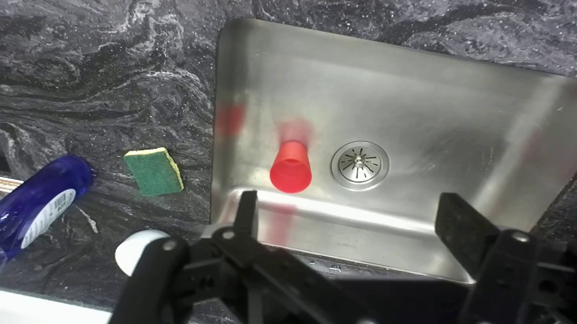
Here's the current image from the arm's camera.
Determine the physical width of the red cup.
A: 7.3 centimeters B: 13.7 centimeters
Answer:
A
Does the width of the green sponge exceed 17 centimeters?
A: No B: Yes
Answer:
A
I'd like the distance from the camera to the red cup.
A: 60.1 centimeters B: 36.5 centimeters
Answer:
A
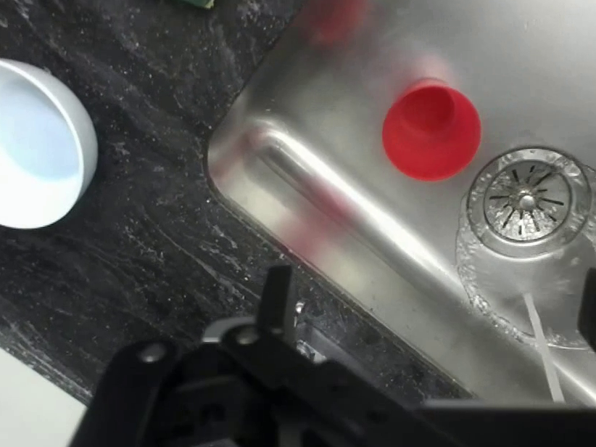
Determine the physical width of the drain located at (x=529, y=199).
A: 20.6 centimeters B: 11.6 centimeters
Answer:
B
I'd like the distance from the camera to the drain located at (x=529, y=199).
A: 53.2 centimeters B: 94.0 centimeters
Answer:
A
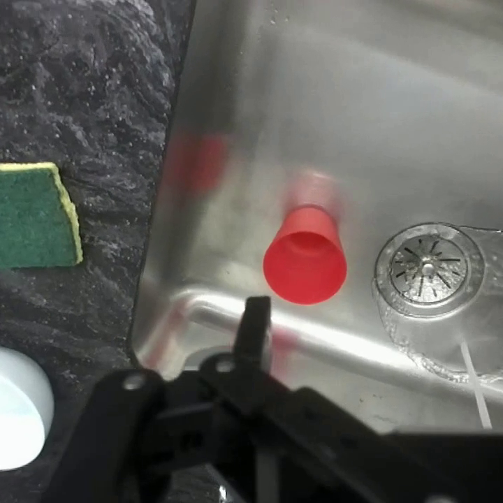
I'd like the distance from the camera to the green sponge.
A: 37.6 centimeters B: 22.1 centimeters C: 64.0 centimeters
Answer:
A
